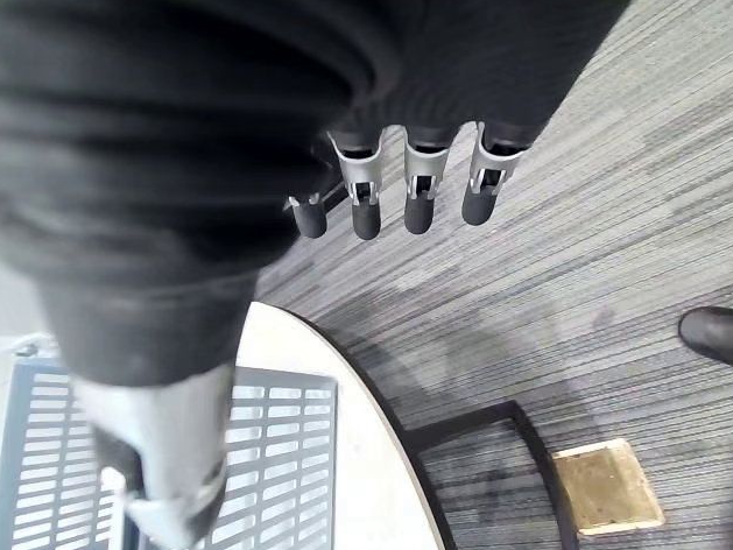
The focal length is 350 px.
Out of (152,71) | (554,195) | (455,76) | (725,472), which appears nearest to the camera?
(152,71)

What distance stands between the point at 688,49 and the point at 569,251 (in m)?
0.347

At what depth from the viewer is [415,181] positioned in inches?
6.21

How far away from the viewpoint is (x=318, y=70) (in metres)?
0.054

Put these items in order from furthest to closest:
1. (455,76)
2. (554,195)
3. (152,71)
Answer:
(554,195), (455,76), (152,71)

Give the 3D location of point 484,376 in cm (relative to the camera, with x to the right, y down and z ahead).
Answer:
(21.7, 18.8, 64.7)

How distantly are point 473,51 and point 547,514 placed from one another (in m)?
0.655

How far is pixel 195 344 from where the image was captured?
0.062 meters

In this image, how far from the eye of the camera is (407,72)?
0.225 feet

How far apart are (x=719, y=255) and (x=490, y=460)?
445 millimetres

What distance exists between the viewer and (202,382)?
6.6 centimetres

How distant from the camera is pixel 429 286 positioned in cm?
75.4

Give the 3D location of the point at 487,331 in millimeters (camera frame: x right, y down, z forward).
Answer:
(226, 106, 658)

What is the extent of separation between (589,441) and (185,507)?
0.619 meters

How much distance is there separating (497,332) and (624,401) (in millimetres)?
205

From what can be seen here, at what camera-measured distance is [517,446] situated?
1.851 ft

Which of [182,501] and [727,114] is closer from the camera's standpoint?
[182,501]

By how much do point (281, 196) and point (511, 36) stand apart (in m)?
0.049

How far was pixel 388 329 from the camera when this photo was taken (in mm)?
801

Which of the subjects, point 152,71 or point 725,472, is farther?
point 725,472

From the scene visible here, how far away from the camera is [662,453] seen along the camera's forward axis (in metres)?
0.473

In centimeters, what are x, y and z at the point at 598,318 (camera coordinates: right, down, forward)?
(36.0, 6.8, 55.5)

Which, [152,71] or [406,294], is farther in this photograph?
[406,294]
